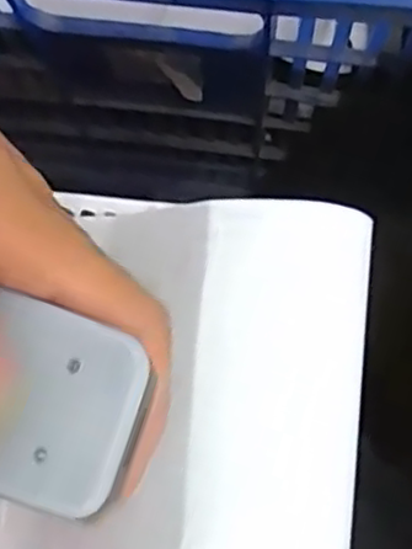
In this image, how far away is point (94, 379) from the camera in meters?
0.184

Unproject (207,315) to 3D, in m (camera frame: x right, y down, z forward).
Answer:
(0.000, 0.011, 0.218)

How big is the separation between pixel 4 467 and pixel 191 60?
1.087 ft

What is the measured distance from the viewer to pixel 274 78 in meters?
0.479

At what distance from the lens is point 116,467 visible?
17.9 centimetres

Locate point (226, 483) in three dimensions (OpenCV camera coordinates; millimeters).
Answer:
(6, 55, 212)

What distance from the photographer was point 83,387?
0.185 metres

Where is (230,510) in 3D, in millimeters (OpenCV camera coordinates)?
(7, 61, 211)

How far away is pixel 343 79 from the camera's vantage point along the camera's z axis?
18.06 inches

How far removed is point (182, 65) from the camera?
18.33 inches

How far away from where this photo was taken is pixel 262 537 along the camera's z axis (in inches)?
8.33

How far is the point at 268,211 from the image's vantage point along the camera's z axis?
0.222m

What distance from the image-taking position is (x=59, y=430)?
0.183 metres
